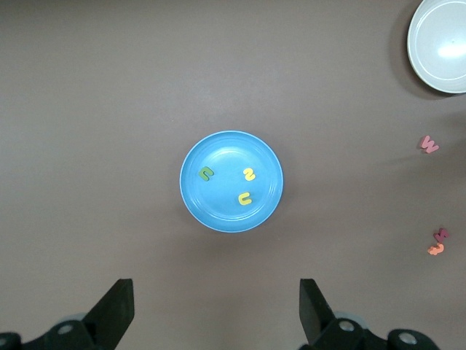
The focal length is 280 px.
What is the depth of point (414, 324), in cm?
61.4
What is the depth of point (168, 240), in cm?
57.9
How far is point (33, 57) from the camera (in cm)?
52.8
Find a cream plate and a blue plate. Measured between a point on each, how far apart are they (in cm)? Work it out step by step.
Cream plate: at (440, 44), depth ~ 53.4 cm
Blue plate: at (222, 208), depth ~ 56.3 cm
Gap in the image plane ~ 52.3 cm
Depth gap = 56.3 - 53.4 = 2.9 cm
Distance = sqrt(gap in the image plane**2 + depth gap**2) = sqrt(52.3**2 + 2.9**2) = 52.4 cm
